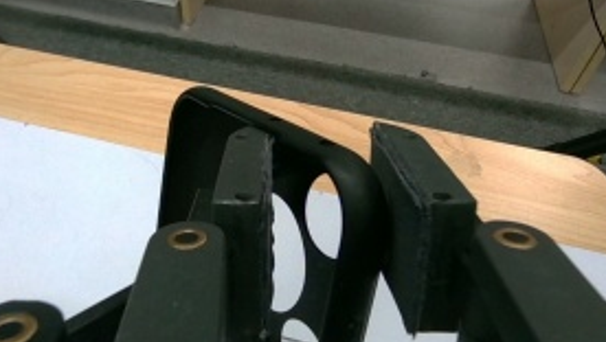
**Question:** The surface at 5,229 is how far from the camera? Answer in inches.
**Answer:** Estimated at 10.1 inches.

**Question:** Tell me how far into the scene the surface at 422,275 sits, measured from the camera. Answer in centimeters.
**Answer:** Depth: 8.0 centimeters.

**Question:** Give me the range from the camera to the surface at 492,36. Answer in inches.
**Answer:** 62.8 inches from the camera.

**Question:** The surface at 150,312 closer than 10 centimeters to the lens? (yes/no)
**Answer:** yes

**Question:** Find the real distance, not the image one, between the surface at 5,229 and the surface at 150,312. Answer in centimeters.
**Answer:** About 24.6 centimeters.

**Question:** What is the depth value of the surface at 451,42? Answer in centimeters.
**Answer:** Depth: 155.0 centimeters.

